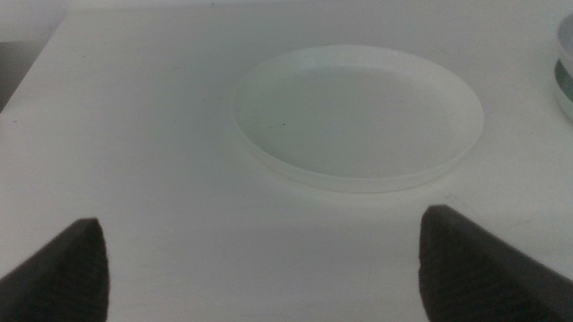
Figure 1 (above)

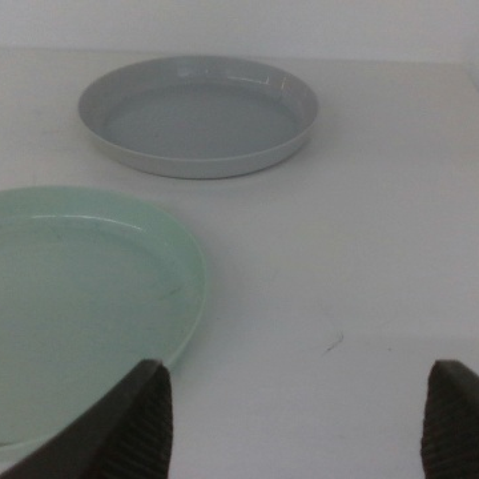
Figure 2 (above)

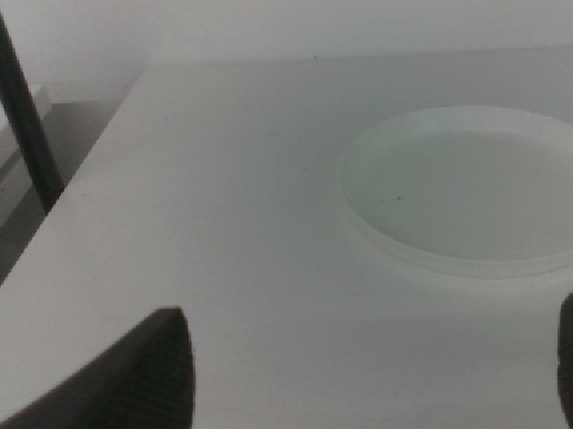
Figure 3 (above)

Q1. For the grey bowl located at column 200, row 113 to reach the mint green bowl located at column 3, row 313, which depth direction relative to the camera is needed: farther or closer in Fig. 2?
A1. closer

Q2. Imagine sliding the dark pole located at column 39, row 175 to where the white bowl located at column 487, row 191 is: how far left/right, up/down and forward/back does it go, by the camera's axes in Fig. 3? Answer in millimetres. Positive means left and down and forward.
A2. -322, 12, -40

